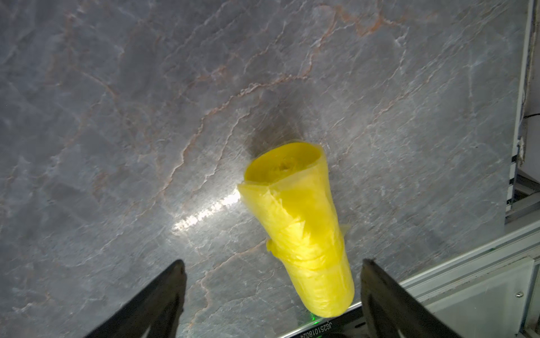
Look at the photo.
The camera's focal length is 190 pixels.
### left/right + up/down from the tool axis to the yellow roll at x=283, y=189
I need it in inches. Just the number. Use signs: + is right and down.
(0.2, -1.4)

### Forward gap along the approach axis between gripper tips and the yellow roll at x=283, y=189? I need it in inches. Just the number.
0.6

